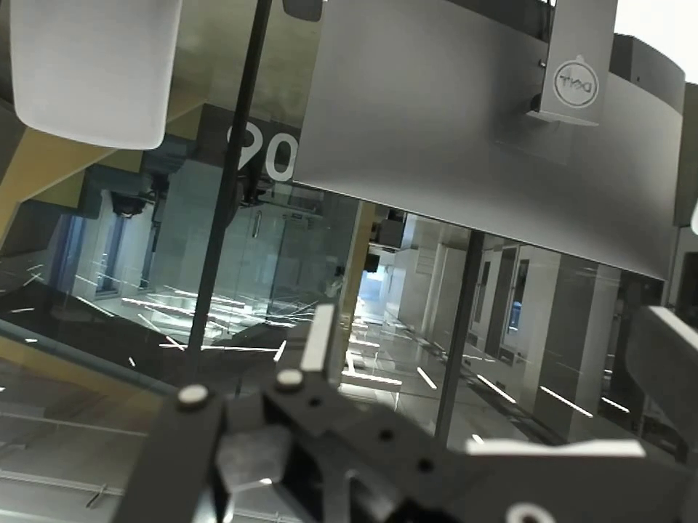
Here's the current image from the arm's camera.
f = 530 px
Q: What's the 3D distance the spot at pixel (59, 386) to the spot at pixel (87, 273) (m)? Answer in JSON.
A: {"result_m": 0.96}
Q: am i right that the spot at pixel (49, 229) is further from camera than the spot at pixel (664, 118)
Answer in JSON.
A: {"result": true}
Q: What's the range from the camera to the spot at pixel (43, 213) (m)? Answer in JSON.
A: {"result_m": 4.66}
Q: What distance is there between the spot at pixel (82, 163) and the spot at pixel (43, 213) (m)? Answer in JSON.
A: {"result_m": 0.53}
Q: How far is the spot at pixel (82, 163) from me, looking through this camera (m)? Answer in JSON.
A: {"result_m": 4.75}
Q: For this image, determine the depth of the spot at pixel (59, 386). Give it in m. Answer in JSON.
A: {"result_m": 4.63}
Q: Find the distance between the spot at pixel (0, 291) and the camera. Give it in m. Answer in JSON.
A: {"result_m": 4.54}
Q: How far is the spot at pixel (49, 229) away from the spot at pixel (664, 118) (m)? Answer in JSON.
A: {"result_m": 4.91}
